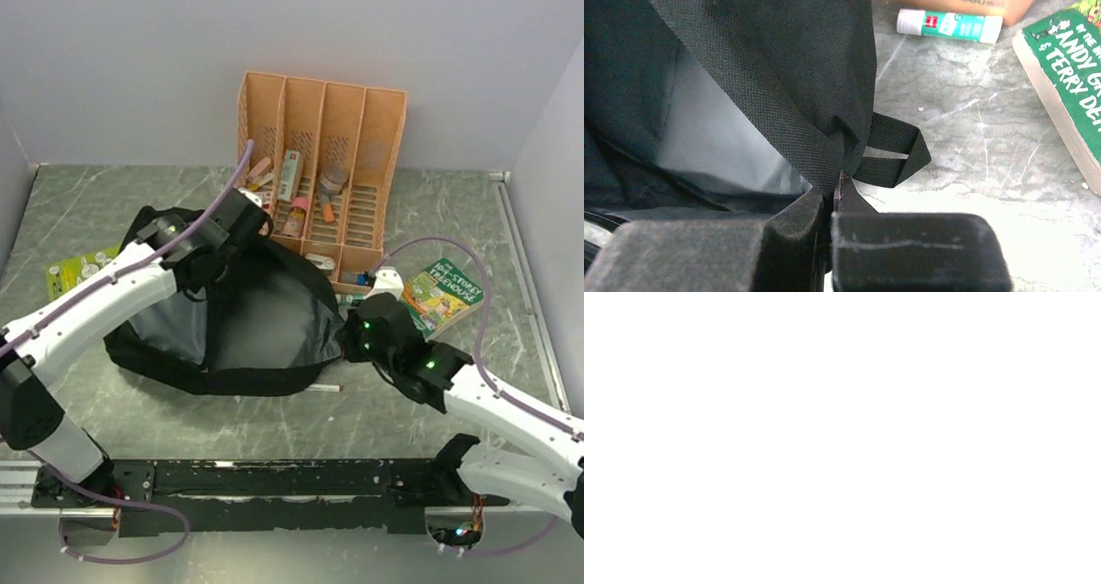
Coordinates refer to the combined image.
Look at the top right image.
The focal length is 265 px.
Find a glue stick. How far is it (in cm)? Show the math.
Pixel: (949, 25)
Edge pixels: (897, 22), (999, 30)
Span in pixels = sqrt((999 - 897)^2 + (30 - 22)^2) = 102 px
True span: about 8.0 cm
Distance = focal length * true span / span in pixels = 265 * 8.0 / 102 = 20.8 cm
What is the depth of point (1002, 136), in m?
0.214
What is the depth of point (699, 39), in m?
0.094
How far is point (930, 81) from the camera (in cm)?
23.4
